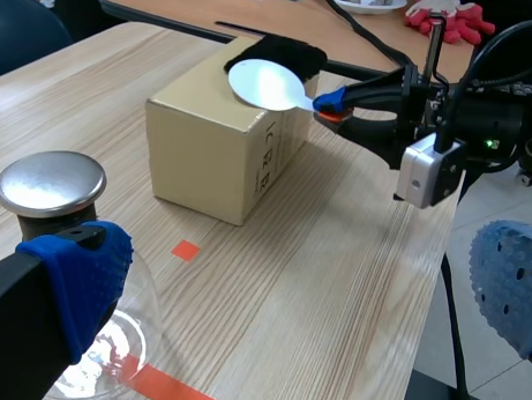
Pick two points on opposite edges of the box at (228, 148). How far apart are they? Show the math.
Actual size ≈ 13.0 cm
Edge pixels: (175, 81), (264, 193)
Size in the image = √((264 - 175)² + (193 - 81)²) = 143 px
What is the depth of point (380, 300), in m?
0.37
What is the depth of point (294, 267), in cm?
39.3
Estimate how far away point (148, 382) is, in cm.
30.5
